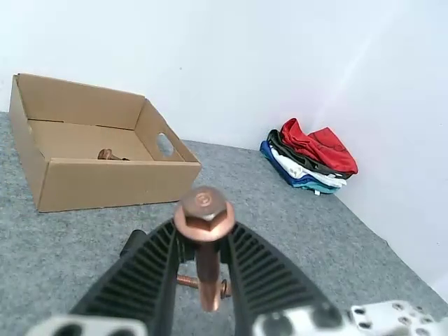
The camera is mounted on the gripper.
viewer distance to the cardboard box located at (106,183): 0.350 m
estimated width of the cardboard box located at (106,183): 0.203 m
